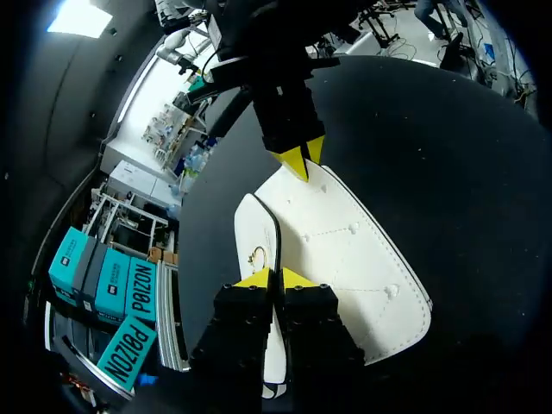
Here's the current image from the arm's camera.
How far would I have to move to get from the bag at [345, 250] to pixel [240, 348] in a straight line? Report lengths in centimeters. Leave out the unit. 9.2
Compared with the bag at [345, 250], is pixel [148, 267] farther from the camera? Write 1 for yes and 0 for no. 1
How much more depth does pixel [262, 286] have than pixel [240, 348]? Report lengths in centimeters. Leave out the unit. 3.9
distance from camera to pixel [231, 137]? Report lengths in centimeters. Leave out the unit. 54.2
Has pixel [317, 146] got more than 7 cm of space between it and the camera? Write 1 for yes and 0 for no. 1
